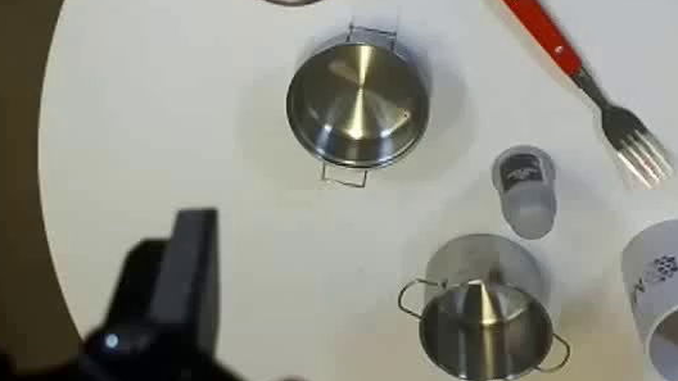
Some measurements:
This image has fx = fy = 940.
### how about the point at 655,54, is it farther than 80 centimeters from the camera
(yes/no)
No

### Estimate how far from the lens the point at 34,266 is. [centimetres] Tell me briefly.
The camera is 196.6 centimeters from the point at 34,266.

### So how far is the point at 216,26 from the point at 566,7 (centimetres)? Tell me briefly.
Around 24.8 centimeters.

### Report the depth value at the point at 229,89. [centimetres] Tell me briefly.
Around 70.4 centimeters.

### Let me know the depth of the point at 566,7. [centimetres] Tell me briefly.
That's 63.5 centimeters.

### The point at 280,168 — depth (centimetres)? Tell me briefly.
Roughly 72.8 centimeters.

